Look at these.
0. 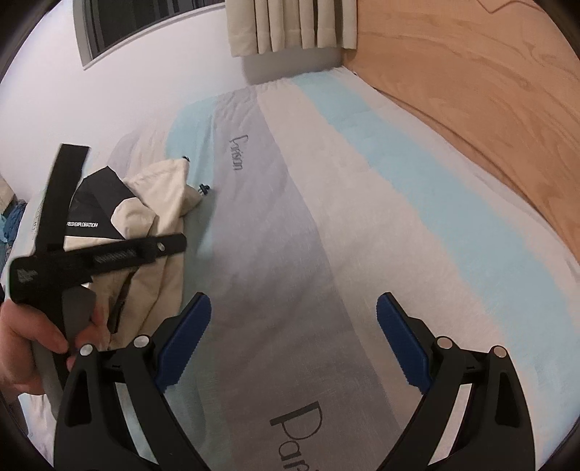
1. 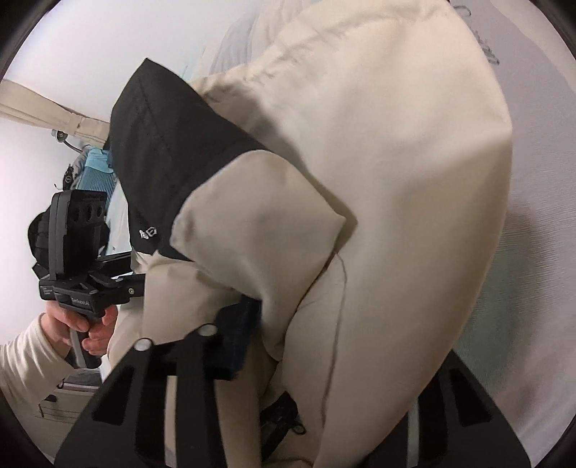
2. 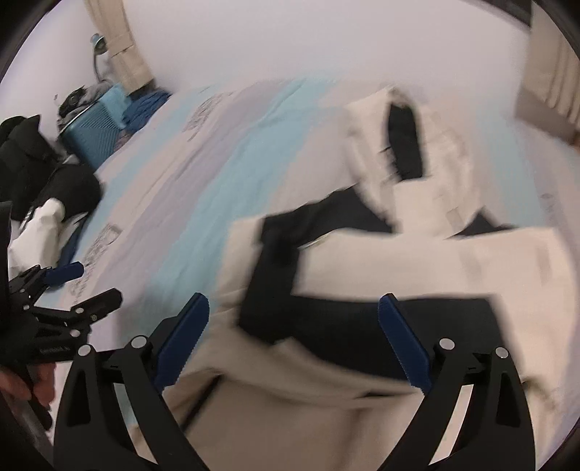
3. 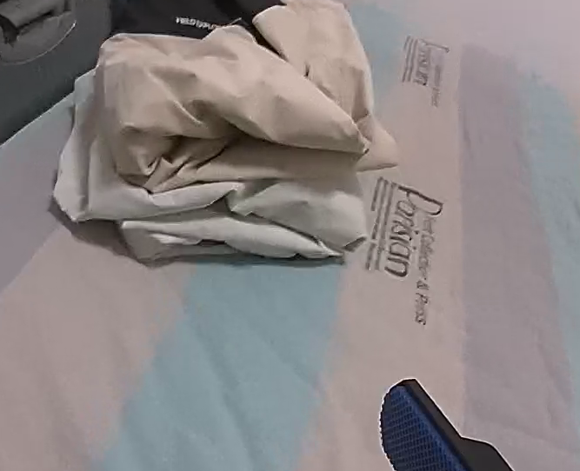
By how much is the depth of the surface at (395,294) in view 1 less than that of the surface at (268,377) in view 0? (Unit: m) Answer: 0.109 m
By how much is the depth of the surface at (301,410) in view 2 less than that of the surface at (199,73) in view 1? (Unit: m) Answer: 0.270 m
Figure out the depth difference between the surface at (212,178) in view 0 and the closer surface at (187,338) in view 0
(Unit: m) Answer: roughly 0.339 m
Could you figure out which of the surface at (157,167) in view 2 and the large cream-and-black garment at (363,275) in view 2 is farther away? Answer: the surface at (157,167) in view 2
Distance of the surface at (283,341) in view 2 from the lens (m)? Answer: roughly 0.196 m
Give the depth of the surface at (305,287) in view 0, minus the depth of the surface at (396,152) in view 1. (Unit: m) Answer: 0.157 m
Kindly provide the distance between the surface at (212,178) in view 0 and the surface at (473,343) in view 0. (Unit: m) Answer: roughly 0.497 m
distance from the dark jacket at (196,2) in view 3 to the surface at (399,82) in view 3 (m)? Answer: roughly 0.456 m
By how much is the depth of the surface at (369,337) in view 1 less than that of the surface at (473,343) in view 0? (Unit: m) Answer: 0.091 m
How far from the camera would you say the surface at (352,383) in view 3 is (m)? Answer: roughly 0.427 m
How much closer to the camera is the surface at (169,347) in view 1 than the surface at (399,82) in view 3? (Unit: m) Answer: 0.814 m
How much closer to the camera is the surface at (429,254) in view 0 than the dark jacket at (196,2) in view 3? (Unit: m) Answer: 0.286 m
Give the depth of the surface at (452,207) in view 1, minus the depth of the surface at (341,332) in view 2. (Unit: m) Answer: -0.121 m
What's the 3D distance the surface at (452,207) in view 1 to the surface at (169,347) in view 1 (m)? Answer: roughly 0.124 m
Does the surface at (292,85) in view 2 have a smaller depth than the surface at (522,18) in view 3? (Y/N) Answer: Y
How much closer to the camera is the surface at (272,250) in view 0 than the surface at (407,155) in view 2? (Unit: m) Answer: 0.045 m
